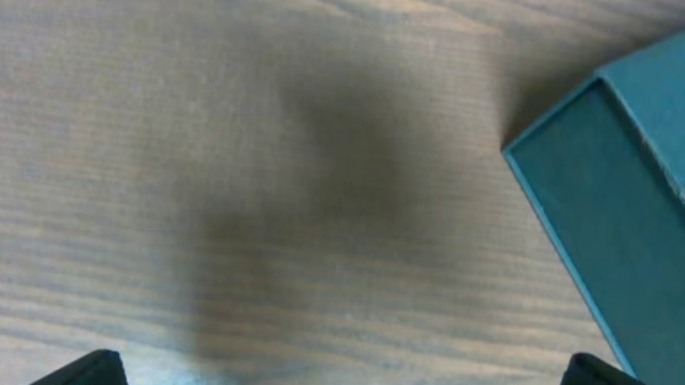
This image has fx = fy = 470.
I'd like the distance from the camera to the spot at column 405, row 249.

Roughly 227 mm from the viewpoint.

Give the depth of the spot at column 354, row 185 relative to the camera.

Roughly 232 mm from the viewpoint.

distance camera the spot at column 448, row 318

The depth is 221 mm.

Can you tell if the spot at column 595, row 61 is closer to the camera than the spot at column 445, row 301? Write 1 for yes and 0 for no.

0

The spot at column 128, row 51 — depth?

Looks like 237 mm.

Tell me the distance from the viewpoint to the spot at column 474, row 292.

The camera is 226 mm from the spot at column 474, row 292.

